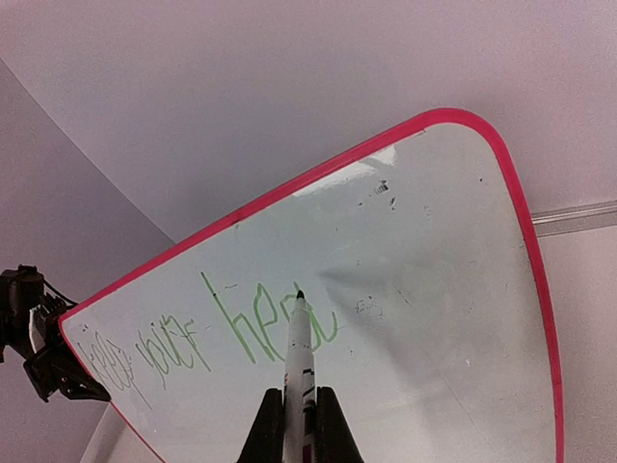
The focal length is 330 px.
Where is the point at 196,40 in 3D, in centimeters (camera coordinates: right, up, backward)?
(-14.3, 26.5, -39.0)

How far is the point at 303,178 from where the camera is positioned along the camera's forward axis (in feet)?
0.461

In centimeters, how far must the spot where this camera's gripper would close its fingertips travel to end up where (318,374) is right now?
8.6

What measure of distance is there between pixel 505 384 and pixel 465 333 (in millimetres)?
43

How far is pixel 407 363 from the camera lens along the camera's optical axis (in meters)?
0.153

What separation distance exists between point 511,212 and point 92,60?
2.202 feet

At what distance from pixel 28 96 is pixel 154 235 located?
0.531 metres

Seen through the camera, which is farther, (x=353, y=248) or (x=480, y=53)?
(x=480, y=53)

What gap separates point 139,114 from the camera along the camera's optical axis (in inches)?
21.73

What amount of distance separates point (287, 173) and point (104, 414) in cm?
73.1

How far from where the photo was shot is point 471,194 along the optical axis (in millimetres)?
119

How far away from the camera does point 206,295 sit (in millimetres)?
183

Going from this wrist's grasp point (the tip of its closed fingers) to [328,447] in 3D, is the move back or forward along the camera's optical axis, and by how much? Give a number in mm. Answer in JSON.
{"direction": "back", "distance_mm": 31}

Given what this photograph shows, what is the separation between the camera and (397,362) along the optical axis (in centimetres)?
15.4

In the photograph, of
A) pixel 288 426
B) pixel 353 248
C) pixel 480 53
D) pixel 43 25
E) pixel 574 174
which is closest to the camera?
pixel 288 426

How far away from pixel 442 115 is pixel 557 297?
30.3 centimetres

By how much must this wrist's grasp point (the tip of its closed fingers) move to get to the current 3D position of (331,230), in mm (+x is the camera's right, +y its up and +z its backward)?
(11, 52, -50)

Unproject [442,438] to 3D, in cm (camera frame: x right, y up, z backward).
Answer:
(8.6, -12.4, -16.2)

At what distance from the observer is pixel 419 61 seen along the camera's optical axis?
31.7cm

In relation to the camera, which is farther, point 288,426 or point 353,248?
point 353,248

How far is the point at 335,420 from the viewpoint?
73 millimetres

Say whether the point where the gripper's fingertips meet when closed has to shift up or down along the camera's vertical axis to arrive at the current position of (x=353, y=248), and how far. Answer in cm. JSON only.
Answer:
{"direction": "up", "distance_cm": 4.4}

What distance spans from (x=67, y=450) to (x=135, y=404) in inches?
24.32

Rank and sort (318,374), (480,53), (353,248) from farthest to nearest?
(480,53) > (318,374) > (353,248)

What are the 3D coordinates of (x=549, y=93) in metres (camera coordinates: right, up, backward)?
(0.269, 0.151, -0.268)

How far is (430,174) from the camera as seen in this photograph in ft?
0.399

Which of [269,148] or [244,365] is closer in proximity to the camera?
[244,365]
